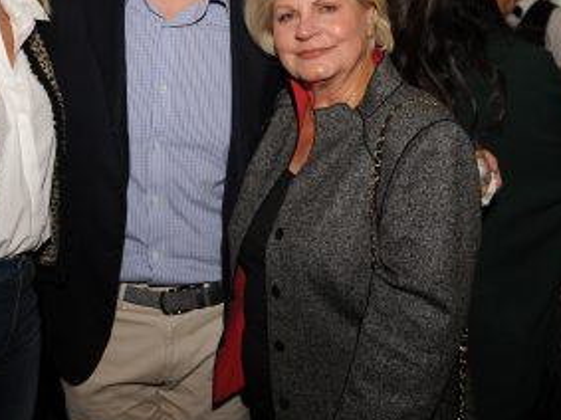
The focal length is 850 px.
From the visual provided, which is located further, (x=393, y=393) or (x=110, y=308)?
(x=110, y=308)

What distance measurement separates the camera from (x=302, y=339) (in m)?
1.76

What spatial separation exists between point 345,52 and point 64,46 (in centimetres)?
69

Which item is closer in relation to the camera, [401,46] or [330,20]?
[330,20]

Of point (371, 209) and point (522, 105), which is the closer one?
point (371, 209)

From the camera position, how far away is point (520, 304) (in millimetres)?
2289

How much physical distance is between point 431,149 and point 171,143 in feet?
2.13

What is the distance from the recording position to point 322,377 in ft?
5.79

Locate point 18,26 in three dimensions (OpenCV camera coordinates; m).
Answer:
(-0.58, -0.41, 1.81)

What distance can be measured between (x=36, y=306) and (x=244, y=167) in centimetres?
60

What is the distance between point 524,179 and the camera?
223 centimetres

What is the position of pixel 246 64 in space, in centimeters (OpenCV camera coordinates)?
(-8, -35, 202)

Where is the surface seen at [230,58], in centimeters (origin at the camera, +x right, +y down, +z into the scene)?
(-12, -36, 202)

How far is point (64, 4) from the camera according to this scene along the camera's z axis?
6.51 feet

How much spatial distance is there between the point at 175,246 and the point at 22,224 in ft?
1.27

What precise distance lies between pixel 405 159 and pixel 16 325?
93 centimetres

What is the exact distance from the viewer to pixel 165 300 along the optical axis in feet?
6.67

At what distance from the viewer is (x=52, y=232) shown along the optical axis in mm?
1969

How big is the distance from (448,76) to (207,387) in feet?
3.19

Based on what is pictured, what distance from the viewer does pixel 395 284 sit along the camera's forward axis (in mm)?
1623

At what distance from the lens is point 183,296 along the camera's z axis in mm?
2048
